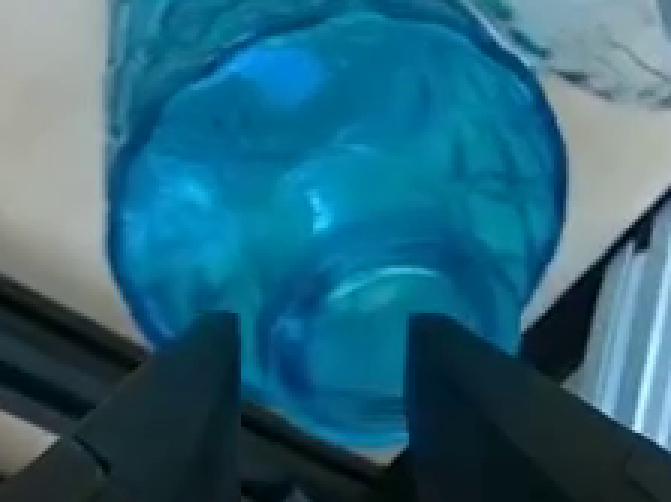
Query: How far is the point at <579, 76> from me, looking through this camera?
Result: Approx. 13.5 centimetres
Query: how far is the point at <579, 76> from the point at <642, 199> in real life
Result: Approx. 11.3 centimetres
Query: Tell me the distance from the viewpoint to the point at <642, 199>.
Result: Approx. 24.0 centimetres
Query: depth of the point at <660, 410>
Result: Approx. 22.9 centimetres
